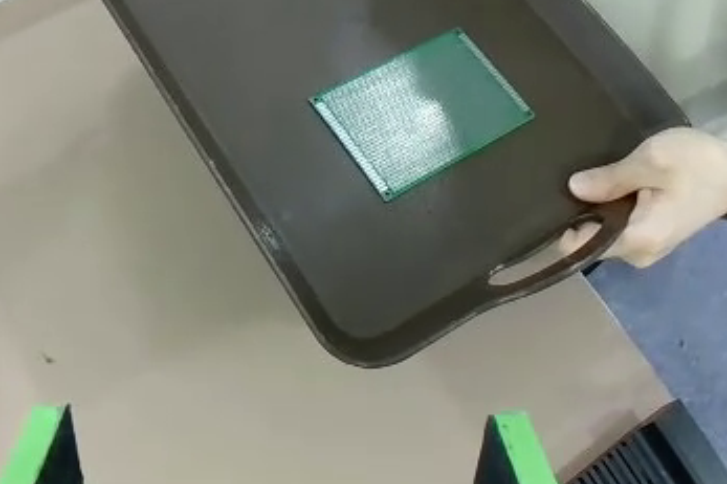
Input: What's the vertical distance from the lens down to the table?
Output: The camera is at 22 inches.
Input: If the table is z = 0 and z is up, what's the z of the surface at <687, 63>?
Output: Its height is 6 inches.
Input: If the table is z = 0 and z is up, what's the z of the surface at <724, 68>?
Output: Its height is 7 inches.
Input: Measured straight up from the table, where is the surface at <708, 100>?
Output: Its height is 5 inches.
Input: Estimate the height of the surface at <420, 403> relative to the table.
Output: It's 0 inches up.
